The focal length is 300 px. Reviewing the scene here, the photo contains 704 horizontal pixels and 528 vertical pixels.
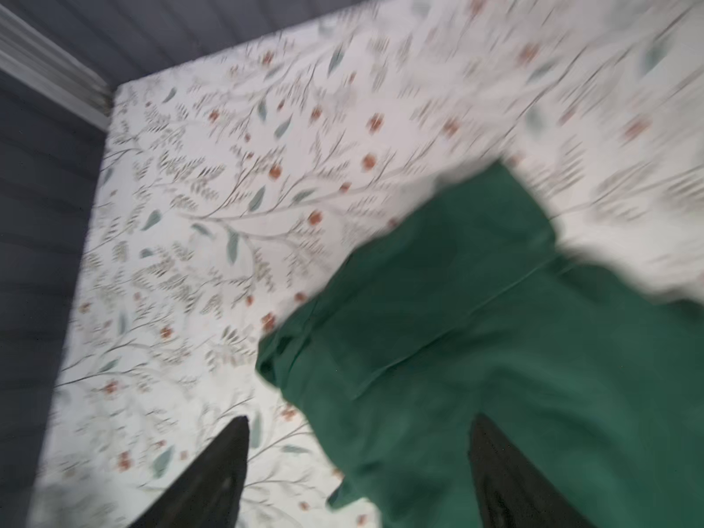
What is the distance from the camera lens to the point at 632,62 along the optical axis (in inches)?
9.31

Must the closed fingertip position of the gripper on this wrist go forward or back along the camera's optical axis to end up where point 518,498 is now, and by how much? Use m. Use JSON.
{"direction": "back", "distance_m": 0.028}

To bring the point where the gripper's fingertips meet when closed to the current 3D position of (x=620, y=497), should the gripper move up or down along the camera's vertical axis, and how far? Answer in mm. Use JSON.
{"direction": "down", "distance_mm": 69}

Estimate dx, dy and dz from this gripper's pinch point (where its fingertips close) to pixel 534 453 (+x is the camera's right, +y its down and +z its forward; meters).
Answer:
(0.103, 0.050, 0.072)

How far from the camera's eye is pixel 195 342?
31.2 cm

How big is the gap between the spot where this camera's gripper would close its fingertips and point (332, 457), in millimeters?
143

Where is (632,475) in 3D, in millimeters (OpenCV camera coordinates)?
(155, 110, 160)

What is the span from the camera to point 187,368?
12.16 inches

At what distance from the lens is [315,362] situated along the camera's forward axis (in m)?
0.222

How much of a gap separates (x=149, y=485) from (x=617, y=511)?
14.91 inches

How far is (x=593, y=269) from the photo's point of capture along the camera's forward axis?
0.211m

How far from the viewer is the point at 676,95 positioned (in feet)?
0.729

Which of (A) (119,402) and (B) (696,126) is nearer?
(B) (696,126)

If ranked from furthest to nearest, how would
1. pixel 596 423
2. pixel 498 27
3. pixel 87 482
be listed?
1. pixel 87 482
2. pixel 498 27
3. pixel 596 423

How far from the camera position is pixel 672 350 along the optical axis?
0.172m

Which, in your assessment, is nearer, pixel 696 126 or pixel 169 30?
pixel 696 126

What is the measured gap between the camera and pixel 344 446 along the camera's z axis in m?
0.201

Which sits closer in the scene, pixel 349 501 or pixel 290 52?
pixel 349 501

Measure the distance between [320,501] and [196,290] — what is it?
227 millimetres

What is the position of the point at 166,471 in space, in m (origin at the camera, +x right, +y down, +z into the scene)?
(-0.182, 0.189, 0.292)

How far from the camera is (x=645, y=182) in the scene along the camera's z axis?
217mm

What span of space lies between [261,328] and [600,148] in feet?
1.069

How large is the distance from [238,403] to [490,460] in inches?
10.28

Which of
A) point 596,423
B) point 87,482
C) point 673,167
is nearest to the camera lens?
point 596,423

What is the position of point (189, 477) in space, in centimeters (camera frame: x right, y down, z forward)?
(-3.8, 4.6, 6.9)

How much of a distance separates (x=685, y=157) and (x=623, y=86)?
0.229 ft

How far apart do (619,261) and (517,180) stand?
0.298 ft
